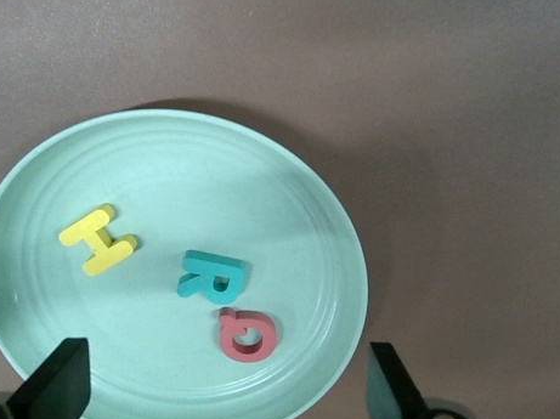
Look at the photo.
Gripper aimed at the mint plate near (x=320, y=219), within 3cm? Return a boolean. false
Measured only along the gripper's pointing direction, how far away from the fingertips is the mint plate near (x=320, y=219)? Around 8cm forward.
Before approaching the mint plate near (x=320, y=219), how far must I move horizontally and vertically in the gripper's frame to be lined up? You'd move 4cm right and 4cm up.
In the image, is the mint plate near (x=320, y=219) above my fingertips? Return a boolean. True.
